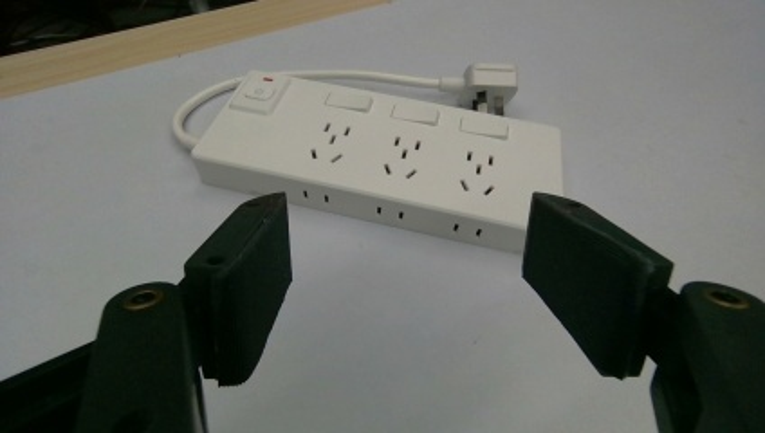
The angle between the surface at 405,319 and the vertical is 90 deg.
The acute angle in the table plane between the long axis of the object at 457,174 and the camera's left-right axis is 14 deg.
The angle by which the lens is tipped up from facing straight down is 35 deg.
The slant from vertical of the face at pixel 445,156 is 90 deg.
